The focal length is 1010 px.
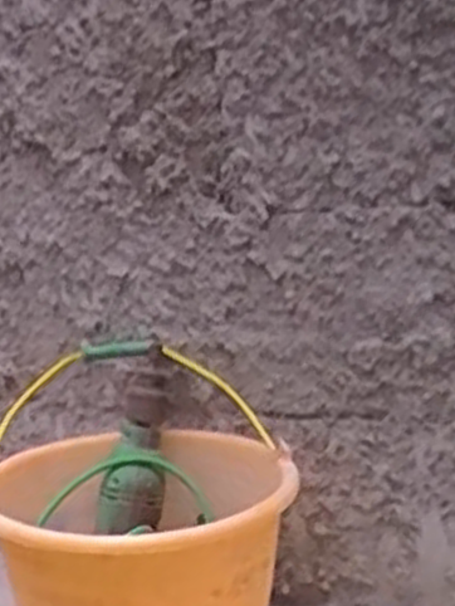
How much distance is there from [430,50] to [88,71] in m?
0.344

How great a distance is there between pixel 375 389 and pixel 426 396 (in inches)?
1.89

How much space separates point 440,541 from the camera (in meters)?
0.917

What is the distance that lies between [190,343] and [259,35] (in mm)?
298

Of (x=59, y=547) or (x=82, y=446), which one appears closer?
(x=59, y=547)

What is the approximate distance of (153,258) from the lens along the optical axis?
1.007 m

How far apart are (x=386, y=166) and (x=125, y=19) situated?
0.978 ft

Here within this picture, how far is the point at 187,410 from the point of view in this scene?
1.014m

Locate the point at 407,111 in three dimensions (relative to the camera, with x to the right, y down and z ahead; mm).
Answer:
(152, -160, 858)

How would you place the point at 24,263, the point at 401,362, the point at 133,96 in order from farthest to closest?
the point at 24,263, the point at 133,96, the point at 401,362

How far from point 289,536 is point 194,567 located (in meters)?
0.227

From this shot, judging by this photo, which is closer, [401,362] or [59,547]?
[59,547]

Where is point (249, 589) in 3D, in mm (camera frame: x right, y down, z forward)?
(18, 239, 825)

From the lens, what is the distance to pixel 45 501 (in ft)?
3.189

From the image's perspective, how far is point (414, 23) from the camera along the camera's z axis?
847mm

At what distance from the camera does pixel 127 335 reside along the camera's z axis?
1.035 metres

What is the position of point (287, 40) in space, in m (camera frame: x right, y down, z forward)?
(0.053, -0.229, 0.902)

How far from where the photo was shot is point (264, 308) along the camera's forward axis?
961 mm

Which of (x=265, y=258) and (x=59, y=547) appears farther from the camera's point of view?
(x=265, y=258)

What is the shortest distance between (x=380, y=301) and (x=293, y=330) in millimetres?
94

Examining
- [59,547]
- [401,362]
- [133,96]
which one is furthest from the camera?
[133,96]

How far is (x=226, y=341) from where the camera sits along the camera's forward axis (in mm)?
983

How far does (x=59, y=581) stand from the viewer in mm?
795
